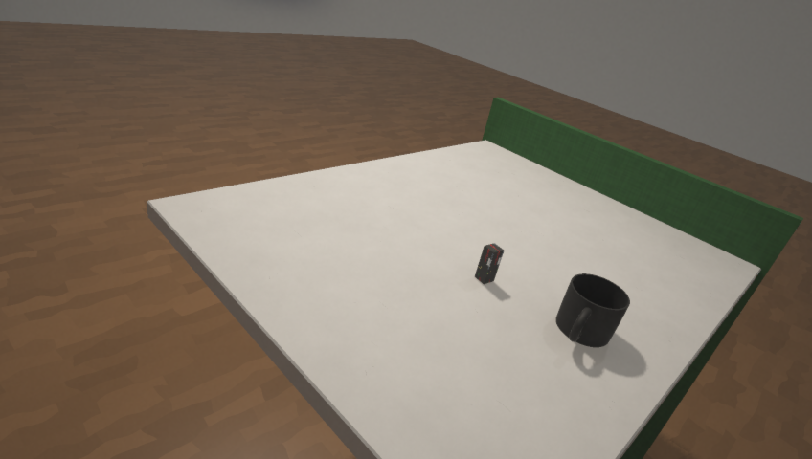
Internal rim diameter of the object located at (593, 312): 7 centimeters
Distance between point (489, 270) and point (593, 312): 14 centimeters
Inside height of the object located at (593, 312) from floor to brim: 6 centimeters
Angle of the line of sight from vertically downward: 61 deg
